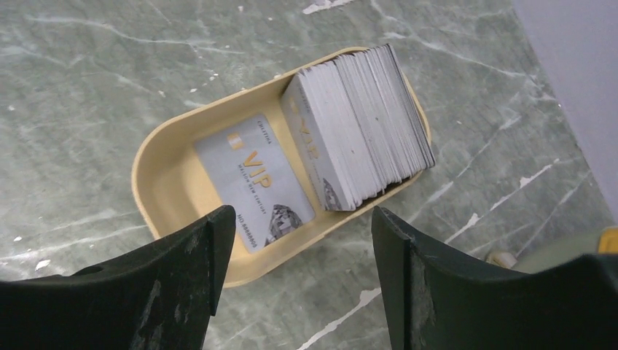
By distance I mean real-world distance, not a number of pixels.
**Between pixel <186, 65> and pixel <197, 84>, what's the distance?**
Around 1.6 centimeters.

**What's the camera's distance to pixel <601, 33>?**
Looks like 28.1 centimeters.

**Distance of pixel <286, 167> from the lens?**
About 23.1 centimeters from the camera.

